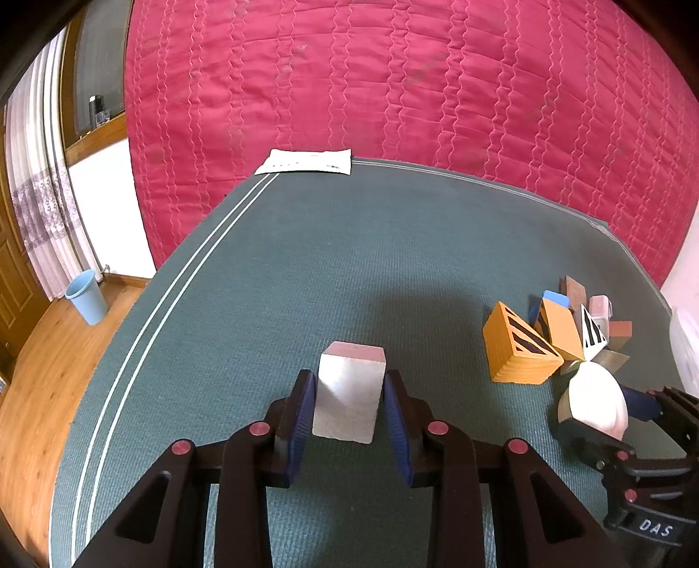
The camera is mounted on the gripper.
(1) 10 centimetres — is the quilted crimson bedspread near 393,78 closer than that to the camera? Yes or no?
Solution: No.
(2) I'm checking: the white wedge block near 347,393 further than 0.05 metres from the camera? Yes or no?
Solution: Yes.
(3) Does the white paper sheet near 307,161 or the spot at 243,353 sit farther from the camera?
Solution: white paper sheet near 307,161
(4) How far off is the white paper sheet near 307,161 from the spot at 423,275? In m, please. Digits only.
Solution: 0.301
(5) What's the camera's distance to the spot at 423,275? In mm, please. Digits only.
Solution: 213
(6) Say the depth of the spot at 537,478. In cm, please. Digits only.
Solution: 5.0
